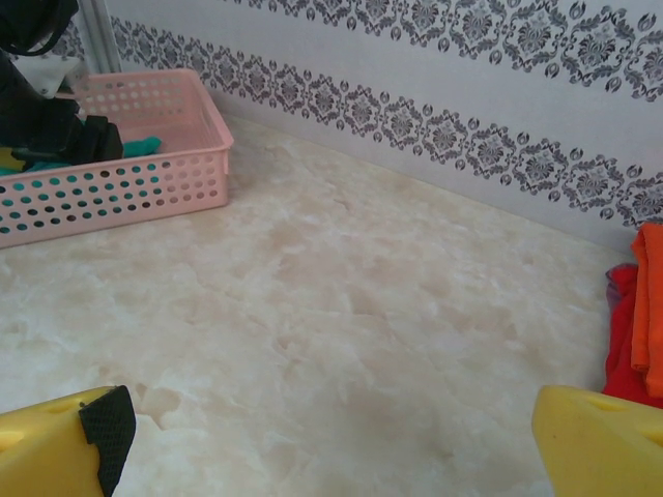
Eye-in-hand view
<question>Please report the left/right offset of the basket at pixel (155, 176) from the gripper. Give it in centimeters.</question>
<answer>About 18.3 cm left.</answer>
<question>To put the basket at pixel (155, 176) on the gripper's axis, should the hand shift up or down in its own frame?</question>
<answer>It's down.</answer>
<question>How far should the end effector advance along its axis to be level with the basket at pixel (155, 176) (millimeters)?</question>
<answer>Looks like 349 mm.</answer>
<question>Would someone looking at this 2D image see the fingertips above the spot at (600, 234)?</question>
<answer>No.</answer>
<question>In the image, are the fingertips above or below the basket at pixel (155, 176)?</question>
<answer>The fingertips appear below the basket at pixel (155, 176) in the image.</answer>
